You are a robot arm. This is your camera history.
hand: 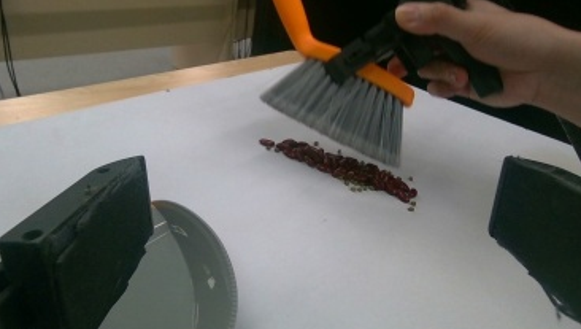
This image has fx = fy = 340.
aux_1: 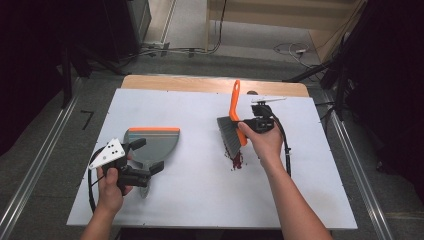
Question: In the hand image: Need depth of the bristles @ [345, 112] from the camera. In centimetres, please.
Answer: 31.5 cm

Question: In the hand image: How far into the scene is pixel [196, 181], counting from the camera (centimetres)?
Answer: 30.2 cm

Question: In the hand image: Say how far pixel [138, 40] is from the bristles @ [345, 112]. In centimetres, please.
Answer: 152.6 cm

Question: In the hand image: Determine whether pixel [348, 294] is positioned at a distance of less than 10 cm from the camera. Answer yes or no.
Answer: No

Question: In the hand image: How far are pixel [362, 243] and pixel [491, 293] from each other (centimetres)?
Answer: 9.7 cm

